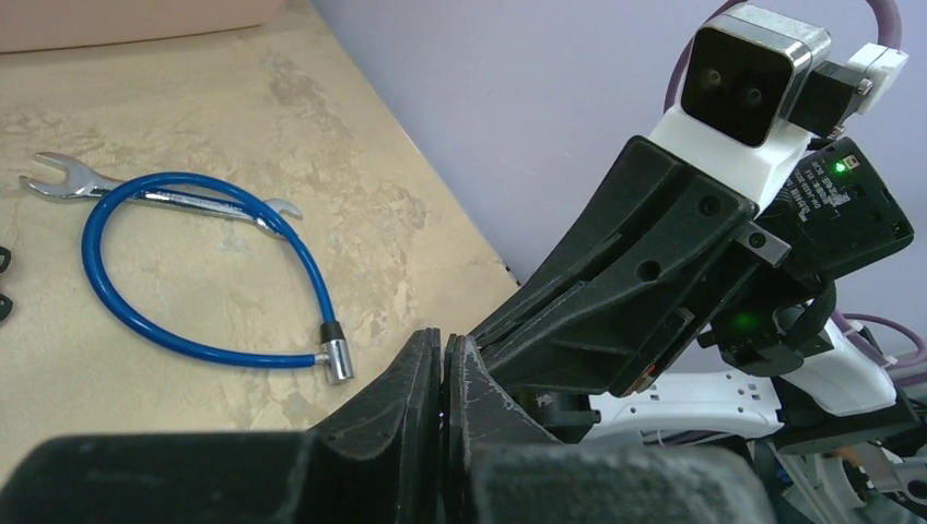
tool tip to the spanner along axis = 22.6 centimeters
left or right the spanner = Left
